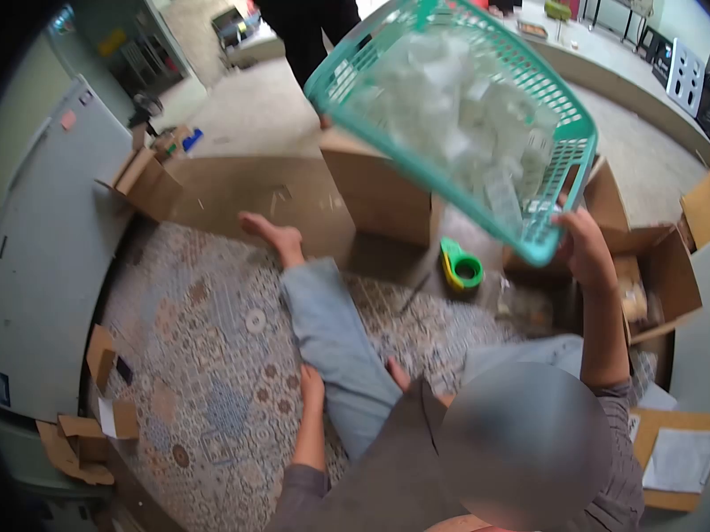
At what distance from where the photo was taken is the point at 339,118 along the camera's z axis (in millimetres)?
277

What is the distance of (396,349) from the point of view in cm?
65.2

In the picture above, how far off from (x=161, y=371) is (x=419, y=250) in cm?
104.2

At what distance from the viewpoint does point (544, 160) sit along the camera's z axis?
280 mm

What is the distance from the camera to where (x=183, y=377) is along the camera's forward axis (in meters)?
0.765

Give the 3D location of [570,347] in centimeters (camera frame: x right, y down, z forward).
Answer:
(44.3, 16.8, 41.7)

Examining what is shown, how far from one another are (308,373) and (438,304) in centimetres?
36.7

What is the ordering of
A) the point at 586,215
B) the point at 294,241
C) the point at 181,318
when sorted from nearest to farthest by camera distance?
the point at 586,215 < the point at 294,241 < the point at 181,318

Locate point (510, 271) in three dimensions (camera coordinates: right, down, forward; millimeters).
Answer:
(413, 11, 644)

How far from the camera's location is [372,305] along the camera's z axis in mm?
713

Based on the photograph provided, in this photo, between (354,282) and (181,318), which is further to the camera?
(181,318)

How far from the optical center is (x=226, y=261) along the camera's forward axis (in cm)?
89.3

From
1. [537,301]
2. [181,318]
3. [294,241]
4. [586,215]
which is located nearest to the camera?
[586,215]

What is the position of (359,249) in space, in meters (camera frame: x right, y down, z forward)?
(0.012, -0.049, 0.794)

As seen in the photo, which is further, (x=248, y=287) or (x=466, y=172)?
(x=248, y=287)

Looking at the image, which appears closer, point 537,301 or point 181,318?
point 537,301

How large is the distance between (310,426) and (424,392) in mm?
260

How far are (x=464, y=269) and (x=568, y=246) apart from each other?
1.429 ft

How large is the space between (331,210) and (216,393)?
701 millimetres

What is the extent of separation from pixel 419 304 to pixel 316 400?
0.357 m

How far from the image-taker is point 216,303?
2.763 feet

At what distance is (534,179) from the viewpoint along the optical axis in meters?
0.308

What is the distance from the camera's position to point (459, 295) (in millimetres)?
671
